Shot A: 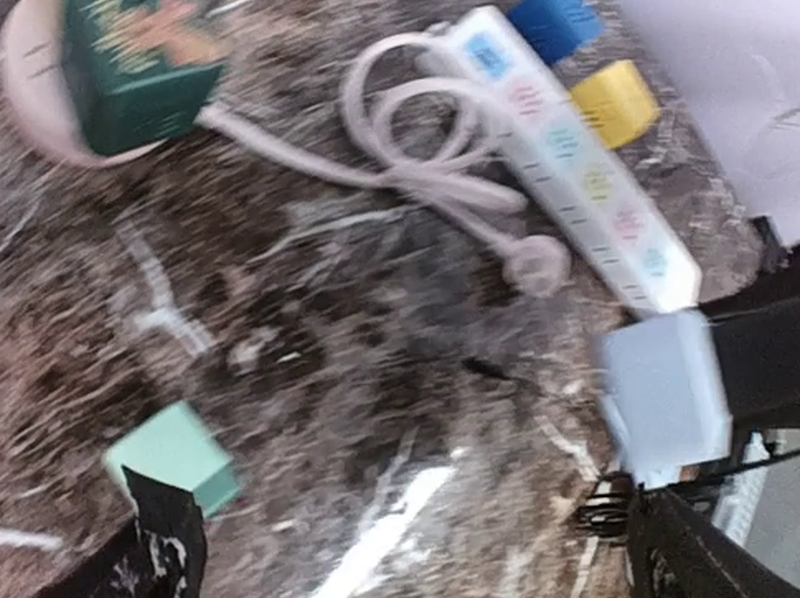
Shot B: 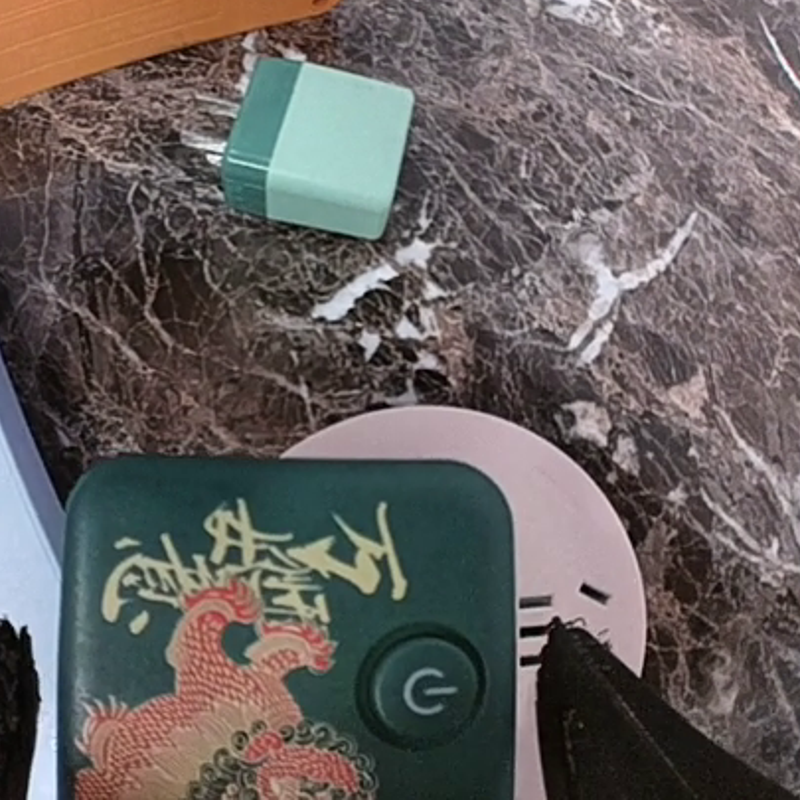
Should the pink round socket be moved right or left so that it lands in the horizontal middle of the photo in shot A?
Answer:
Right
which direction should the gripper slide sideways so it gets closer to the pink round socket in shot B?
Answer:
Right
